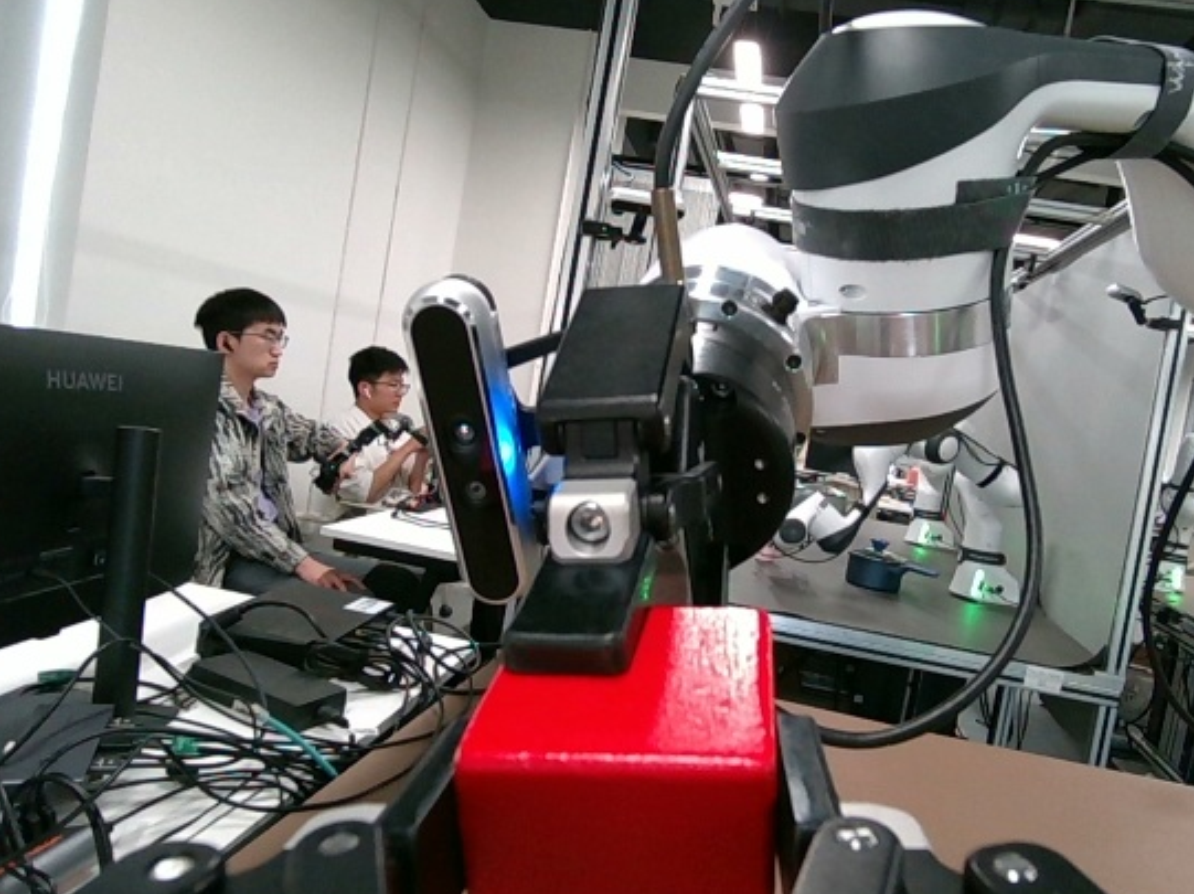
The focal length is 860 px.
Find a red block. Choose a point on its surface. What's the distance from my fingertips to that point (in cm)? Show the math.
Where the fingertips would meet: pixel (628, 760), depth ≈ 16.4 cm
Red block: pixel (619, 793), depth ≈ 12.8 cm
Ahead = object depth - fingertip depth = 12.8 - 16.4 = -3.6 cm
Right of the fingertips ≈ 0.1 cm
Down from the fingertips ≈ -0.9 cm
Total distance = sqrt(ahead^2 + right^2 + down^2) = sqrt((-3.6)^2 + 0.1^2 + (-0.9)^2) = 3.7 cm
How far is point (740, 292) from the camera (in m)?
0.35
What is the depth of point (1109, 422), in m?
2.24
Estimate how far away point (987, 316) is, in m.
0.39
